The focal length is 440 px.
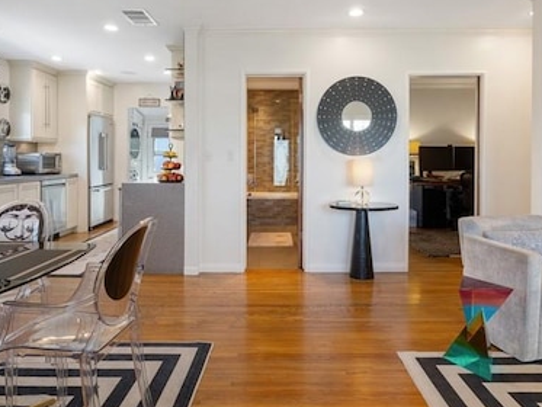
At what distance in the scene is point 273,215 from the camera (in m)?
7.94

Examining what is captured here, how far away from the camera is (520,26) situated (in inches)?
172

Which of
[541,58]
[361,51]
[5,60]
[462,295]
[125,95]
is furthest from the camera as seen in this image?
[125,95]

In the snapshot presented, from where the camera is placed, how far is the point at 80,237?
6.80 m

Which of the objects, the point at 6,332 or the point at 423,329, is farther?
the point at 423,329

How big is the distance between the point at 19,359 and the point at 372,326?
2274 mm

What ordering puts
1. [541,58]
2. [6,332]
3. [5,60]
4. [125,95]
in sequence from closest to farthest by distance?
[6,332] → [541,58] → [5,60] → [125,95]

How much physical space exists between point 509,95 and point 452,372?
3.30m

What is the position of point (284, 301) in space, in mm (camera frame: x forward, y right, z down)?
(3784, 108, 816)

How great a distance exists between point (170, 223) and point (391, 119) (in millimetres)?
2576

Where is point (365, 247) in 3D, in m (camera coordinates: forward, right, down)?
(4.46, 0.94, 0.43)

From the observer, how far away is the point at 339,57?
4600mm

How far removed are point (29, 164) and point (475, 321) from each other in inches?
235

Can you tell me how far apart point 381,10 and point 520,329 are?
2872mm

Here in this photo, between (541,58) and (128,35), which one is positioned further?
(128,35)

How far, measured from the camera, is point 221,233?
4.75 metres

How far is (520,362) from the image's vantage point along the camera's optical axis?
2626mm

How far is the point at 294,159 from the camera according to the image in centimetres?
865

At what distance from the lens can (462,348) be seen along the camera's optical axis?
261 cm

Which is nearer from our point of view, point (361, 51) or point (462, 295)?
point (462, 295)

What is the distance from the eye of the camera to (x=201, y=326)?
128 inches

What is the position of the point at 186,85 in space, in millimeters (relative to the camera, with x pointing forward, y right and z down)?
(4526, -878, -1237)

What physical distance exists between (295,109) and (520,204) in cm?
486
